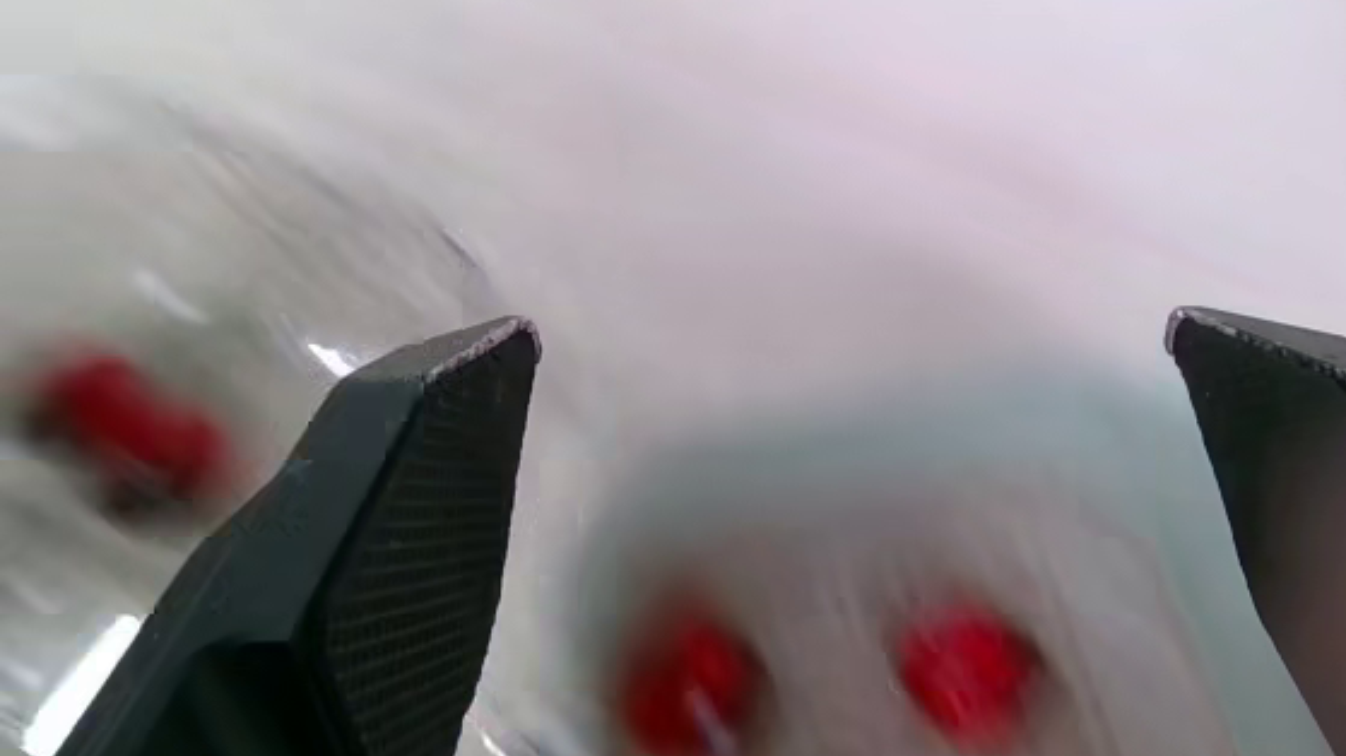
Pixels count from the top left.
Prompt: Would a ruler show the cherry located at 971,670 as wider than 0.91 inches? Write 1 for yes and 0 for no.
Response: 1

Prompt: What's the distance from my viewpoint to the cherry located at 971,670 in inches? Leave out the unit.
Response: 9.4

